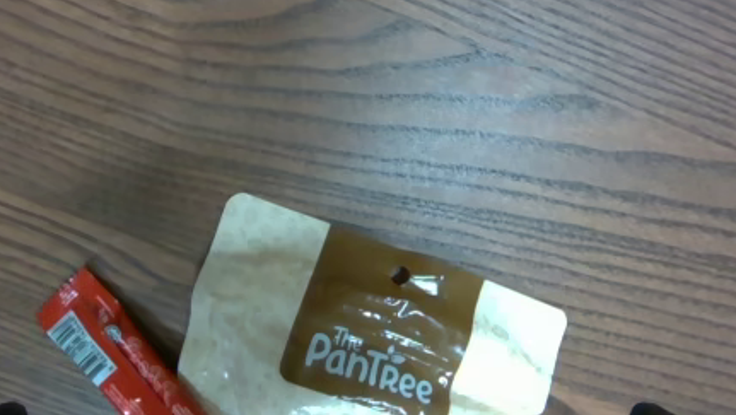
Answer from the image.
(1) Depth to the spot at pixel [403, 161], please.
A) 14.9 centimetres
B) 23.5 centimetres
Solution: B) 23.5 centimetres
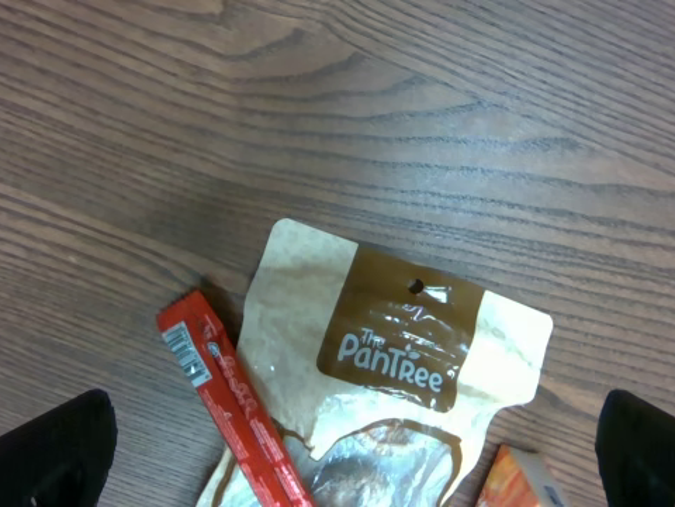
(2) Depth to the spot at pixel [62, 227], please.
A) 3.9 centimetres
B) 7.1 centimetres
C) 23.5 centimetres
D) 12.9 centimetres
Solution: C) 23.5 centimetres
